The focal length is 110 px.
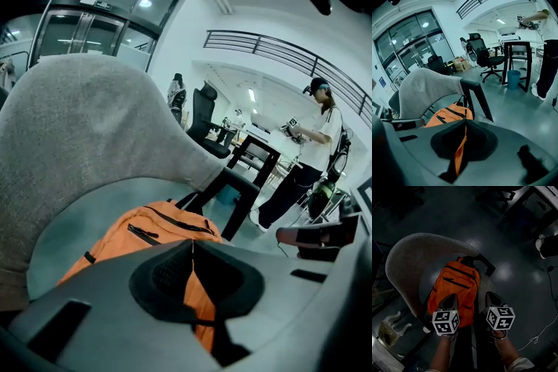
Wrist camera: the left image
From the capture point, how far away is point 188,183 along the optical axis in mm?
314

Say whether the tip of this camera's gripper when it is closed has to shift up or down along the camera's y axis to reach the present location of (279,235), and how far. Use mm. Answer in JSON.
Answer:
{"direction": "down", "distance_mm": 32}

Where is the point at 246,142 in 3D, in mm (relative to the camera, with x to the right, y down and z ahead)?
(554, -400, 890)

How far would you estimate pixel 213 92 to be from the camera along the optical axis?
1164mm

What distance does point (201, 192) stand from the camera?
0.319m

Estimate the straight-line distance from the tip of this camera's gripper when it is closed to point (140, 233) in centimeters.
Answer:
14.0

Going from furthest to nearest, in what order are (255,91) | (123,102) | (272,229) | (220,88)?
(220,88) → (255,91) → (272,229) → (123,102)

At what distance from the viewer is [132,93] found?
166 mm

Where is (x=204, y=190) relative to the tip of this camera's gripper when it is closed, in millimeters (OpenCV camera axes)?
(41, -40, 203)

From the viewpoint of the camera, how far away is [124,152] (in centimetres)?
21.9

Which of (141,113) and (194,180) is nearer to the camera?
(141,113)

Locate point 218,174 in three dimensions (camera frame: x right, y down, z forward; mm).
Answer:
(83, -31, 273)

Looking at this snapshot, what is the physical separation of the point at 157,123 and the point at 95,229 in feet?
2.530

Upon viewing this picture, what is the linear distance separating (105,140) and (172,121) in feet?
0.484

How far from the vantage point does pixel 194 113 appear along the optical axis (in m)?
1.120

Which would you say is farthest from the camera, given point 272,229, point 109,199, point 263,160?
point 263,160

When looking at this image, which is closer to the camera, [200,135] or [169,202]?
[169,202]

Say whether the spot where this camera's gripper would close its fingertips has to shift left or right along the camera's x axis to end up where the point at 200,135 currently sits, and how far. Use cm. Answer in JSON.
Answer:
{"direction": "right", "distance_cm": 14.9}

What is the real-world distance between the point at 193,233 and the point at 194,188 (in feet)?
0.409

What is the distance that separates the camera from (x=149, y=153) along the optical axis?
250 mm

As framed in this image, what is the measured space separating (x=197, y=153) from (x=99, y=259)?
29.4cm

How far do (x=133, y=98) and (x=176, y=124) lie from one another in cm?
10.8

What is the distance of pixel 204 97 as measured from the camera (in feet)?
3.764

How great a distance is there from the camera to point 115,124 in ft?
0.584

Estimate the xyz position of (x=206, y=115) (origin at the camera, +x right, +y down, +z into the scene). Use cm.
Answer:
(26.5, -93.2, 128.1)

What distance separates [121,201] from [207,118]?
4.570 ft

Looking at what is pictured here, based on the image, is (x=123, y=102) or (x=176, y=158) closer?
(x=123, y=102)
